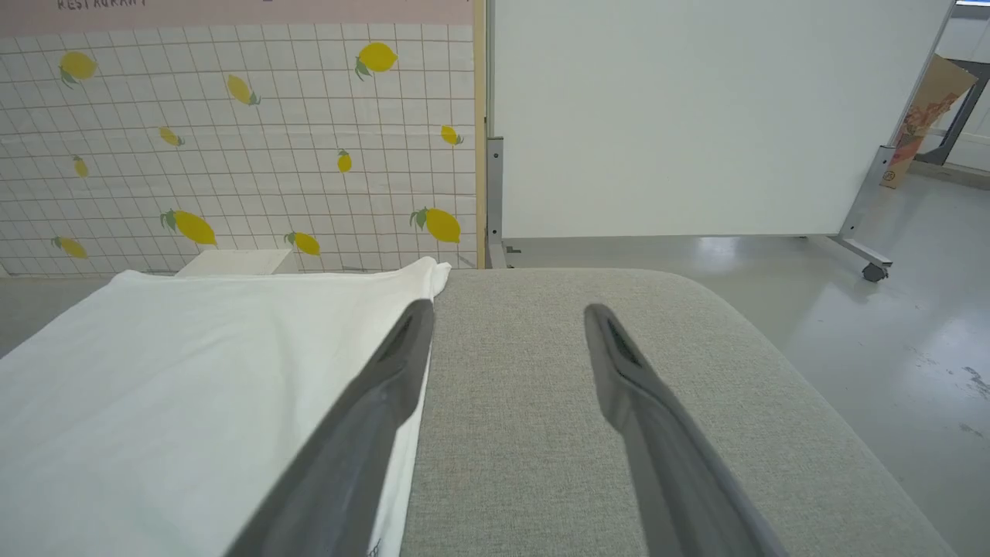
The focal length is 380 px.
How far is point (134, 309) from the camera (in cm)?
36.1
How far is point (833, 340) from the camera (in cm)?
88.1
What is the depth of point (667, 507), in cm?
6.1
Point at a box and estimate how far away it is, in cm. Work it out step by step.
Pixel: (235, 262)
Edges: (188, 263), (295, 261)
Span in pixels = sqrt((295 - 188)**2 + (263 - 261)**2) = 107 px
Real span ~ 24.3 cm
Distance from the camera = focal length * real span / span in pixels = 380 * 24.3 / 107 = 86.3 cm
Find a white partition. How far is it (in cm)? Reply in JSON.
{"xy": [696, 115], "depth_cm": 96.7}
